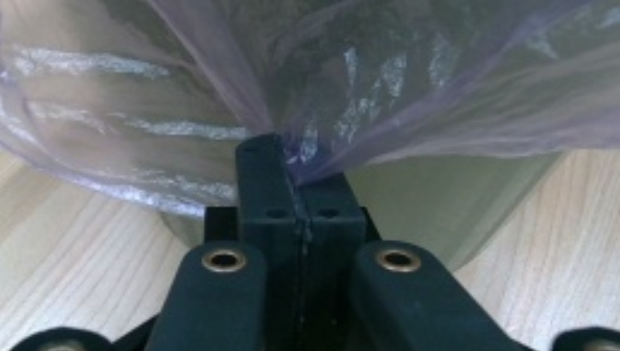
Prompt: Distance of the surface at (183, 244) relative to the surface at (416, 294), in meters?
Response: About 0.136 meters apart.

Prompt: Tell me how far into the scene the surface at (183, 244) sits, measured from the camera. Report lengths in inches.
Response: 7.6 inches, roughly.

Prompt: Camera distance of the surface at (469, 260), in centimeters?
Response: Roughly 19.4 centimeters.

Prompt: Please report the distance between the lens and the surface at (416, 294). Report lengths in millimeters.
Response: The depth is 71 millimeters.

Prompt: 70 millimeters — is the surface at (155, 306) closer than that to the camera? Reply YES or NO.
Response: NO

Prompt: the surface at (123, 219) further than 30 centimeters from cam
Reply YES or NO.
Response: NO

